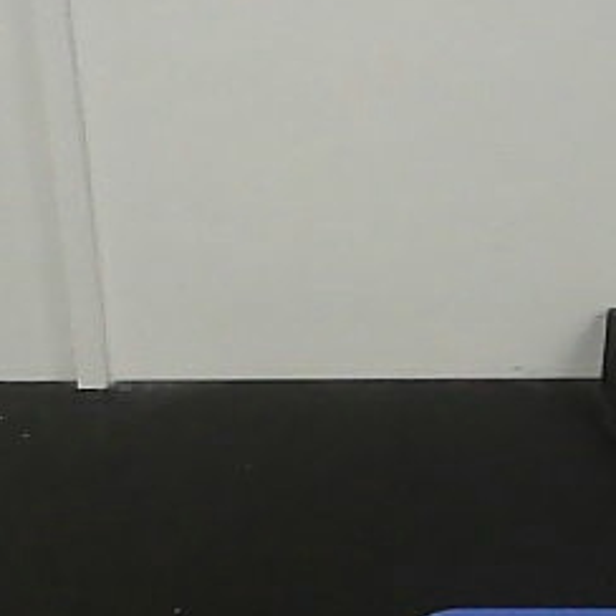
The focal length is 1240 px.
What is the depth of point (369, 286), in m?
1.038
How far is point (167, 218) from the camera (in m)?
1.004
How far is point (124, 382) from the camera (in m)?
1.058
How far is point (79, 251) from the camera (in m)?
1.001
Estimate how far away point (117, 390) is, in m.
1.051
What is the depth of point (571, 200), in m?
1.002
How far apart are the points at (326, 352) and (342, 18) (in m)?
0.284
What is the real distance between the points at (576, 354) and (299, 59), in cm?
34.2
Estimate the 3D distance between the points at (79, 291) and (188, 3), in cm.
25.3
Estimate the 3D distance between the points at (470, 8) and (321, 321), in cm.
28.8
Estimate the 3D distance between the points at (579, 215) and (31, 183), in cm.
44.1
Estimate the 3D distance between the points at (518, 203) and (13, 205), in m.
0.406
